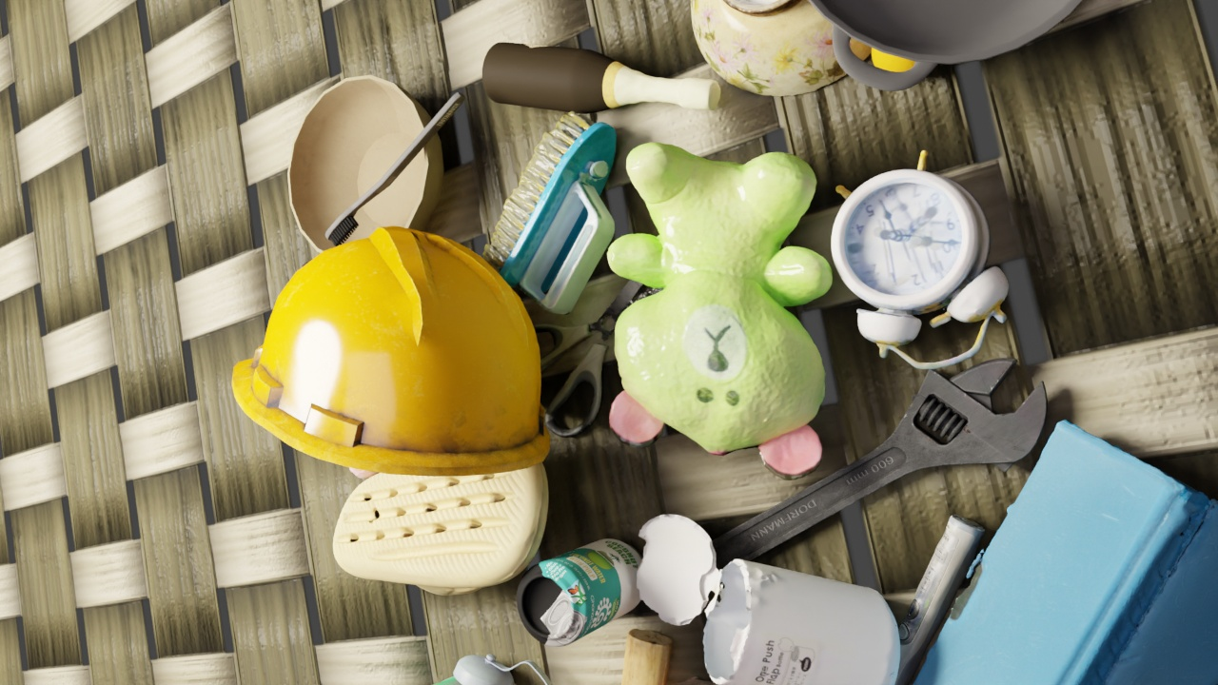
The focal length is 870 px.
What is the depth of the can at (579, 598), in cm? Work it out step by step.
Edges: (521, 620), (641, 555)
Physical span across the line of sight: about 9.3 cm
Apparent span = sqrt((641 - 521)^2 + (620 - 555)^2) = 136 px
Distance from the camera = focal length * physical span / apparent span = 870 * 9.3 / 136 = 59.5 cm
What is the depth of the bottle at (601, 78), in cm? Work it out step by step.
Edges: (482, 72), (721, 94)
Physical span across the line of sight: about 17.3 cm
Apparent span = sqrt((721 - 482)^2 + (94 - 72)^2) = 240 px
Distance from the camera = focal length * physical span / apparent span = 870 * 17.3 / 240 = 62.7 cm
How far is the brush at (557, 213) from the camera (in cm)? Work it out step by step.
Edges: (611, 126), (519, 289)
Physical span across the line of sight: about 13.6 cm
Apparent span = sqrt((611 - 519)^2 + (289 - 126)^2) = 187 px
Distance from the camera = focal length * physical span / apparent span = 870 * 13.6 / 187 = 63.3 cm
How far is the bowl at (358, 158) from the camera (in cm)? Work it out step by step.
Edges: (364, 75), (364, 238)
Physical span across the line of sight: about 13.6 cm
Apparent span = 238 - 75 = 163 px
Distance from the camera = focal length * physical span / apparent span = 870 * 13.6 / 163 = 72.6 cm
